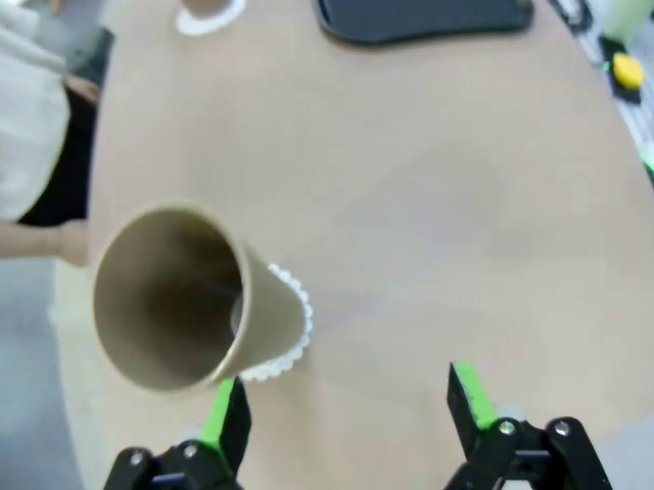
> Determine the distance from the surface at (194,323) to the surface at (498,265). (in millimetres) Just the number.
237
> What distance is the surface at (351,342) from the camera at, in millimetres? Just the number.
286
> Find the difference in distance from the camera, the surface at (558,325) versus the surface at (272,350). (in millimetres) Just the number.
64
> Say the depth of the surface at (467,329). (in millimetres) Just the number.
275
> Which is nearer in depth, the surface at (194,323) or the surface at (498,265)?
surface at (194,323)
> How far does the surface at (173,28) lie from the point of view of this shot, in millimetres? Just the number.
413
